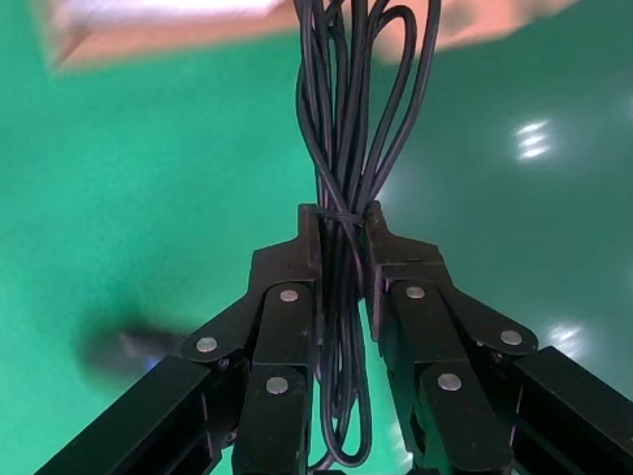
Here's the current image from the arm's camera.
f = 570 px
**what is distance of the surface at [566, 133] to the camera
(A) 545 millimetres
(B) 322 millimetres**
(A) 545 millimetres

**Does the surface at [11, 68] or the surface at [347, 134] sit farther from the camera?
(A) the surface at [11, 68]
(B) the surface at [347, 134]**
(A) the surface at [11, 68]

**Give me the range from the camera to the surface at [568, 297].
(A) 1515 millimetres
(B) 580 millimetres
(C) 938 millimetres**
(B) 580 millimetres

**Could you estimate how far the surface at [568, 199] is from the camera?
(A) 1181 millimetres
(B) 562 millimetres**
(B) 562 millimetres

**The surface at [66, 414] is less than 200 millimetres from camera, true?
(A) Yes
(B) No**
(B) No

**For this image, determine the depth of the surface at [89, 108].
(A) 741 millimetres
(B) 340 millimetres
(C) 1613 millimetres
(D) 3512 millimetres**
(B) 340 millimetres

